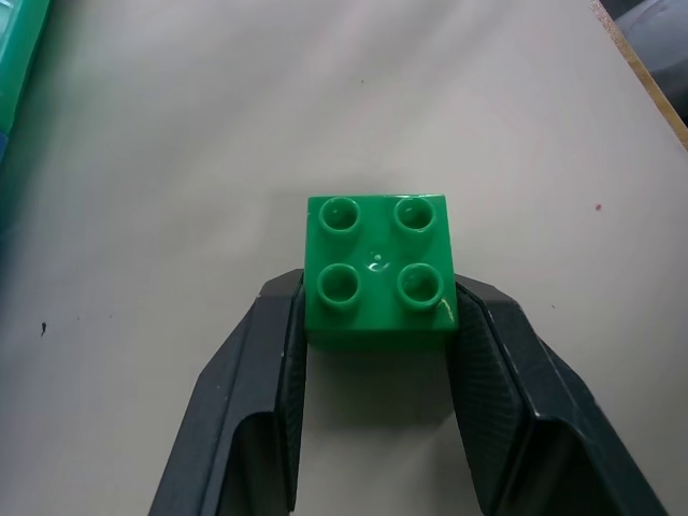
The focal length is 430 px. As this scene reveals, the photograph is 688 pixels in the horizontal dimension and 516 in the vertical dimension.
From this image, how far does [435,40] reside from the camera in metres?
0.150

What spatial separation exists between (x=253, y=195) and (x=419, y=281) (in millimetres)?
65

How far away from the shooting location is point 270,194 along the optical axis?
127 millimetres

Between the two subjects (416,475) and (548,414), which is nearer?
(548,414)

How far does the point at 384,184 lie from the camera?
0.400ft

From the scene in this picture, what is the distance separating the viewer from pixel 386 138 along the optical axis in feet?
0.437

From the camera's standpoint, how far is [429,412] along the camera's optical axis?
0.092 m

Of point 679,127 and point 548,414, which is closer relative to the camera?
point 548,414

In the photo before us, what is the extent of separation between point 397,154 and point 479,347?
7.3 cm

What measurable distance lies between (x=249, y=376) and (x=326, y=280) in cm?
2.6

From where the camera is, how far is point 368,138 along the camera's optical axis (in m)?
0.134

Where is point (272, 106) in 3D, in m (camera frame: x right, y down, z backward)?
(-0.024, -0.052, -0.144)

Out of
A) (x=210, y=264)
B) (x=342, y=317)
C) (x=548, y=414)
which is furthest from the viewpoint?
(x=210, y=264)

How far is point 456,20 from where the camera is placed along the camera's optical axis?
154 mm

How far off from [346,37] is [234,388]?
0.457 feet

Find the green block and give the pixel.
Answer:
(377, 266)

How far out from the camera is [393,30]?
6.09 inches

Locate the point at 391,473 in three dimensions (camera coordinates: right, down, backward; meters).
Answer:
(0.011, 0.046, -0.091)
